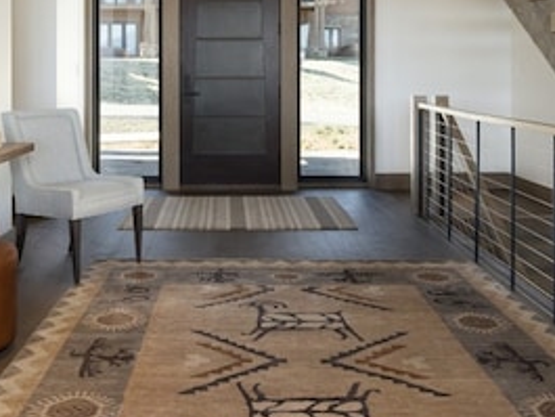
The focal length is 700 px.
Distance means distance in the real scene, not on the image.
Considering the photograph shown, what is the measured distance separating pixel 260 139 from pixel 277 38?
0.93m

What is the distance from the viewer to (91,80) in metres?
6.19

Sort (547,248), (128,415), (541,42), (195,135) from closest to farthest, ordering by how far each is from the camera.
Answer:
(128,415) → (541,42) → (547,248) → (195,135)

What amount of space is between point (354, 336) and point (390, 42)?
405 cm

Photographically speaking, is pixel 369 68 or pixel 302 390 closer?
pixel 302 390

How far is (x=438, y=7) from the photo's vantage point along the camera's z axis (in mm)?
6366

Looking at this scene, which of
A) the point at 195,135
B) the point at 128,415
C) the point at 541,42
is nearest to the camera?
the point at 128,415

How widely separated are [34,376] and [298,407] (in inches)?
36.1

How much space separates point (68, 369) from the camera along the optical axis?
8.22 ft

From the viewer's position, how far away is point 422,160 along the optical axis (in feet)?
17.3

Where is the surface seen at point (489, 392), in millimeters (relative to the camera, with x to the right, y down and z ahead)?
(684, 591, 2438)

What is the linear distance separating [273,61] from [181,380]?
14.1 feet

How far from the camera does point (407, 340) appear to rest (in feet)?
9.45

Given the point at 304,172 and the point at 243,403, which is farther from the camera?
the point at 304,172

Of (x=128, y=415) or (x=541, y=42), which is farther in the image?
(x=541, y=42)

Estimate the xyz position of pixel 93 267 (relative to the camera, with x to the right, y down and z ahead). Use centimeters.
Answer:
(-100, 31, 377)

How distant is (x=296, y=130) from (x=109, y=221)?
7.05ft

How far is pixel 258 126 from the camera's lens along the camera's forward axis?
21.0 ft

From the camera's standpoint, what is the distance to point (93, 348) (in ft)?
8.85

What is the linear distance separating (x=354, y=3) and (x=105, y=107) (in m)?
2.57

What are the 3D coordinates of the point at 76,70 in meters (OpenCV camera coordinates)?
(-1.75, -1.20, 5.86)

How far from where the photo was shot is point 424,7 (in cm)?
635

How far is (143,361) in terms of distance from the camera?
260cm
